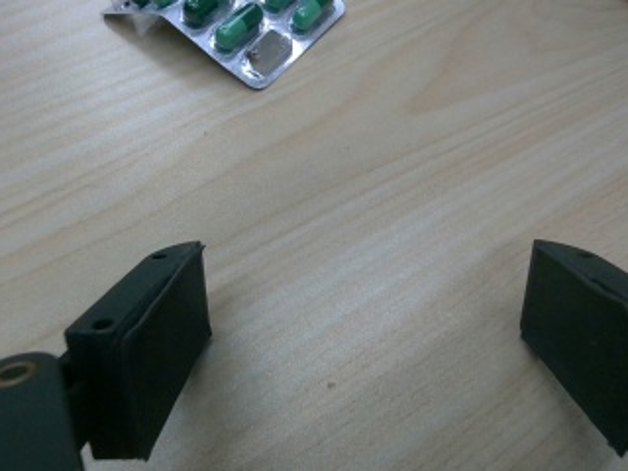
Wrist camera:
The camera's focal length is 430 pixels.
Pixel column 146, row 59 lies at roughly 15.5 cm from the camera.
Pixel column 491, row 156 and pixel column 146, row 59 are 12.4 cm apart.
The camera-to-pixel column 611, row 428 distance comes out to 6.7 cm.
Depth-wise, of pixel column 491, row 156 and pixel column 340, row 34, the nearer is pixel column 491, row 156.
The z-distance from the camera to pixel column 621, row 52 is 15.2 cm.
